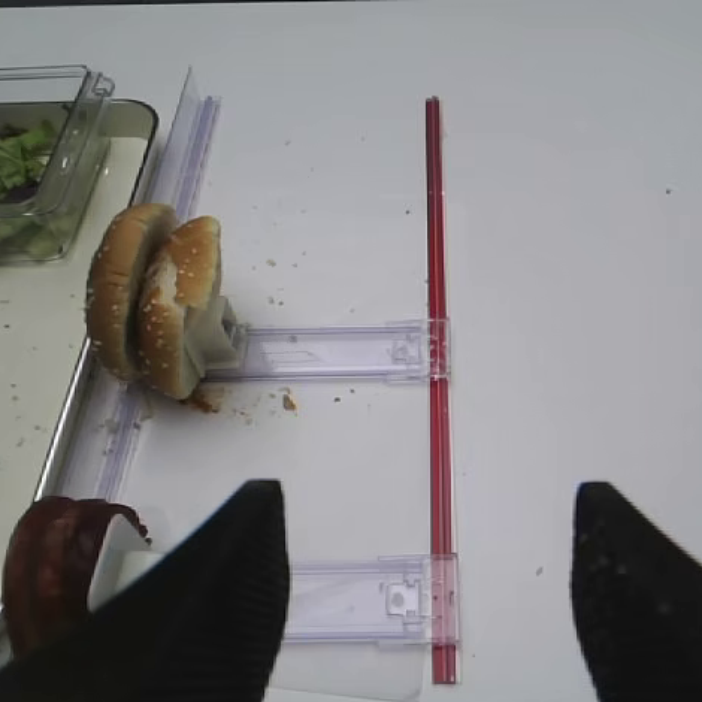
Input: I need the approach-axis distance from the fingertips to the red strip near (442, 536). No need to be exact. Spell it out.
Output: nineteen centimetres
